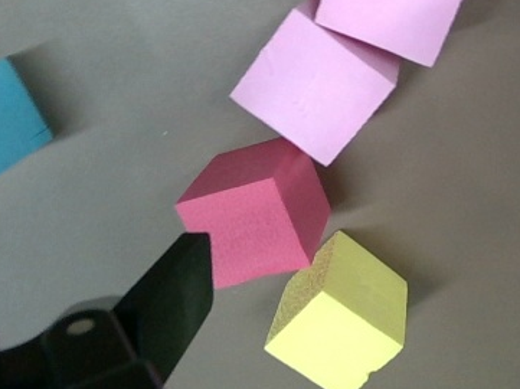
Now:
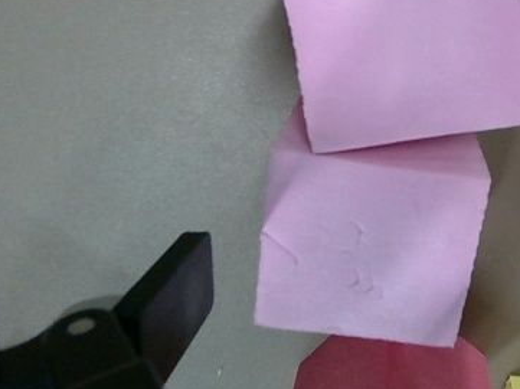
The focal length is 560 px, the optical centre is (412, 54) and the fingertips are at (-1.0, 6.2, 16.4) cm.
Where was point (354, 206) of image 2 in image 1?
[318, 62]
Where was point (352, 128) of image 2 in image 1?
[341, 20]
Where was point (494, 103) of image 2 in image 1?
[418, 46]
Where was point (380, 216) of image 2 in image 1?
[329, 74]
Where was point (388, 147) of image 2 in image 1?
[353, 40]
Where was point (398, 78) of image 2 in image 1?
[379, 8]
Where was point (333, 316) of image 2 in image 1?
[274, 114]
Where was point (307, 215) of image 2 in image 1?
[292, 53]
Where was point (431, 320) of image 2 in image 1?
[322, 146]
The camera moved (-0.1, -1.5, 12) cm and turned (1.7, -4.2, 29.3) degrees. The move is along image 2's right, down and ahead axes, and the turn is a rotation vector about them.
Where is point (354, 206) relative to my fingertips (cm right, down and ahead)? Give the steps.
Same point in image 1: (318, 62)
Lens distortion: small
Without the rotation = (318, 62) rotated by (-1.7, 4.2, -29.3) degrees = (378, 112)
Disparity in y = 112 − 206 = -94 px
Pixels from centre = 112 − 54 = 58 px
Depth = (focal length × move down − pixels from centre × move ahead) ÷ disparity = (560 × (-1.5) − 58 × 12) ÷ (-94) = (-840 − 696) ÷ (-94) = -1536 ÷ (-94) = 16.3 cm
Right of the camera = (x − centre x) × depth ÷ focal length = (354 − 412) × 16.3 ÷ 560 = -1.7 cm
Down from the camera = (y − centre y) × depth ÷ focal length = (206 − 54) × 16.3 ÷ 560 = 4.4 cm
From the fingertips = (right, down, depth) − fingertips = (-1.7, 4.4, 16.3) − (-1.0, 6.2, 16.4) = (-0.7, -1.8, -0.1) cm
Would the fingertips close on that exact spot? maybe
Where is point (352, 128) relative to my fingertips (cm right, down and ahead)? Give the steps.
Same point in image 1: (341, 20)
Lens distortion: small
Without the rotation = (341, 20) rotated by (-1.7, 4.2, -29.3) degrees = (377, 65)
Disparity in y = 65 − 128 = -63 px
Pixels from centre = 65 − 54 = 11 px
Depth = (focal length × move down − pixels from centre × move ahead) ÷ disparity = (560 × (-1.5) − 11 × 12) ÷ (-63) = (-840 − 132) ÷ (-63) = -972 ÷ (-63) = 15.4 cm
Right of the camera = (x − centre x) × depth ÷ focal length = (352 − 412) × 15.4 ÷ 560 = -1.6 cm
Down from the camera = (y − centre y) × depth ÷ focal length = (128 − 54) × 15.4 ÷ 560 = 2.0 cm
From the fingertips = (right, down, depth) − fingertips = (-1.6, 2.0, 15.4) − (-1.0, 6.2, 16.4) = (-0.6, -4.2, -1.0) cm
Would the fingertips close on that exact spot? no
